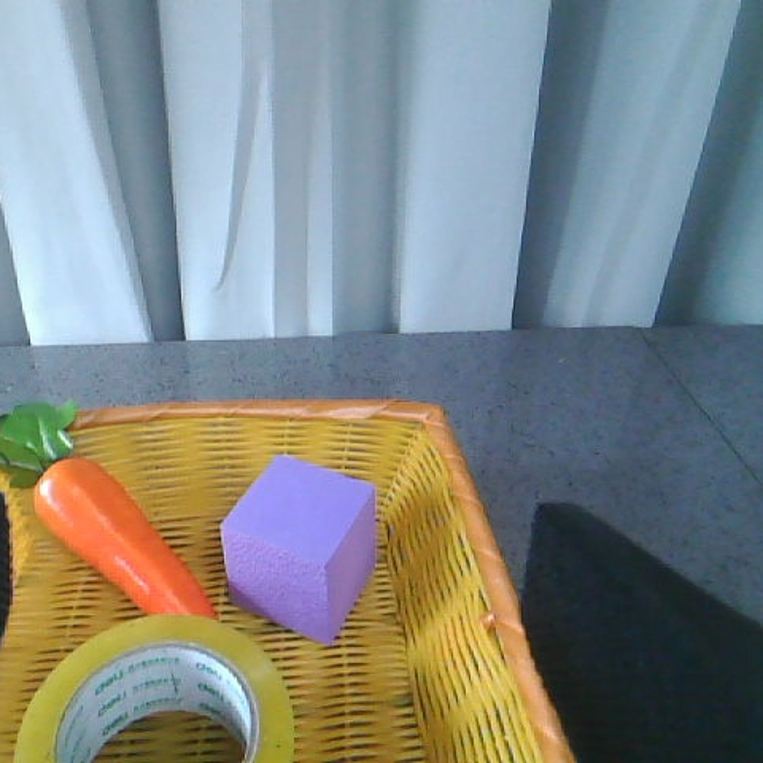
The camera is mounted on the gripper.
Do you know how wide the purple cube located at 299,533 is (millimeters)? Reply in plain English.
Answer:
The breadth of the purple cube located at 299,533 is about 83 mm.
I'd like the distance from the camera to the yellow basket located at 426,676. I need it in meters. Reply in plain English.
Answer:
From the viewpoint of this photo, the yellow basket located at 426,676 is 0.379 m away.
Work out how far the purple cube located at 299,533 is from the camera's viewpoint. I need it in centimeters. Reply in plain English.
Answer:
The purple cube located at 299,533 appears at a camera distance of 38.8 cm.
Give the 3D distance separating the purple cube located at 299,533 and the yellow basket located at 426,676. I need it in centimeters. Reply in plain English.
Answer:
The yellow basket located at 426,676 lies at a distance from the purple cube located at 299,533 of about 9.0 cm.
